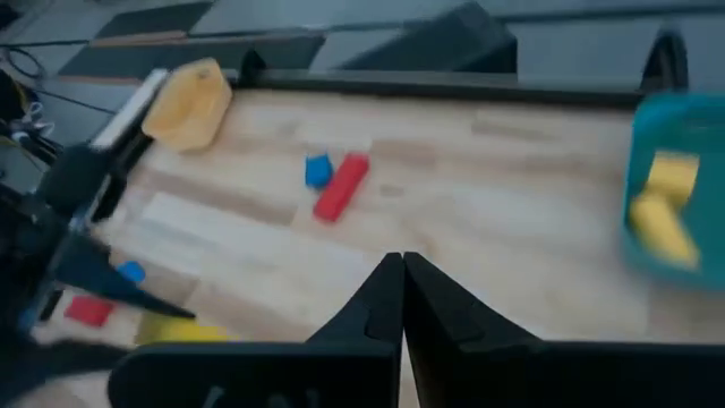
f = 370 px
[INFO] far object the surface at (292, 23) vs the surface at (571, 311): surface at (292, 23)
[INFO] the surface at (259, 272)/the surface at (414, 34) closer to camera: surface at (259, 272)
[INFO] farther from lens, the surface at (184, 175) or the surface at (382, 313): surface at (184, 175)
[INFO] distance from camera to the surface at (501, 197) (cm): 38.6
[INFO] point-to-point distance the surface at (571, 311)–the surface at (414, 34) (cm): 95.1
